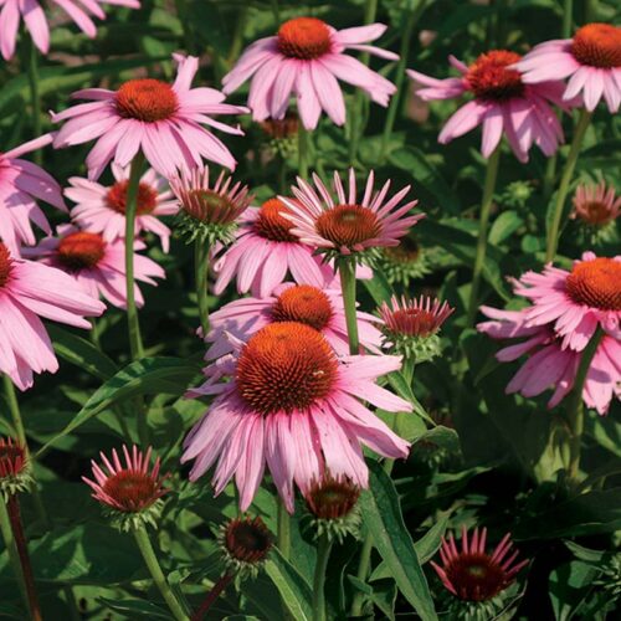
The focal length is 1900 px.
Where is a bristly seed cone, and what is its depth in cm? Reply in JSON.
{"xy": [245, 544], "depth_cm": 84.7}
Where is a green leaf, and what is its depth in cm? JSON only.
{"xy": [133, 388], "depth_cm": 93.5}
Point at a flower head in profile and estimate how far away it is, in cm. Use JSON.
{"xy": [292, 414], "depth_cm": 83.4}
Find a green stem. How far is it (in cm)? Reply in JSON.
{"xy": [131, 256], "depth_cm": 100.1}
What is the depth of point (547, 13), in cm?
146.5
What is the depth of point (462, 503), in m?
1.090
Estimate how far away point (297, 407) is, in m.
0.836
